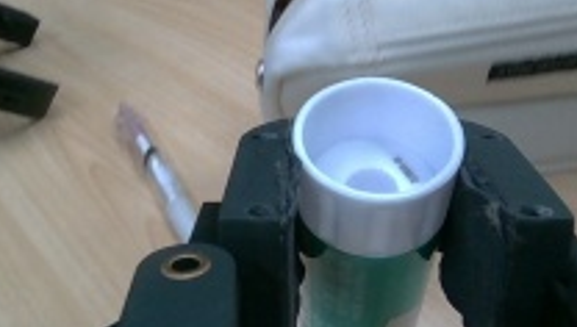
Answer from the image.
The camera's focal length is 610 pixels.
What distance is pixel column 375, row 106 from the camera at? roughly 9.8 centimeters
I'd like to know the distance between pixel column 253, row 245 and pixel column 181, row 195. roughly 22.5 centimeters
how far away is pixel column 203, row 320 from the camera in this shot roughly 6.2 centimeters
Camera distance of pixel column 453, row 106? roughly 23.2 centimeters
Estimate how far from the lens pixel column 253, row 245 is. roughly 7.5 centimeters
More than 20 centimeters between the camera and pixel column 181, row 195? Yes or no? yes
